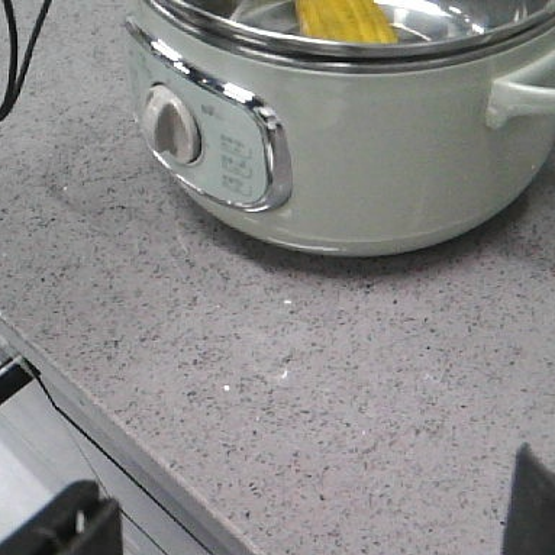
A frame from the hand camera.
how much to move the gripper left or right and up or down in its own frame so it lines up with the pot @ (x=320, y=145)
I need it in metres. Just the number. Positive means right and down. [0.007, -0.036]
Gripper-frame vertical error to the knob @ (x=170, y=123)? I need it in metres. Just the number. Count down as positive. -0.043
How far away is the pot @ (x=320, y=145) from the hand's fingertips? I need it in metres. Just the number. 0.236
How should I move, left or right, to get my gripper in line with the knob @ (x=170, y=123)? left
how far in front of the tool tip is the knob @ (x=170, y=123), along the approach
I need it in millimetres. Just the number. 259
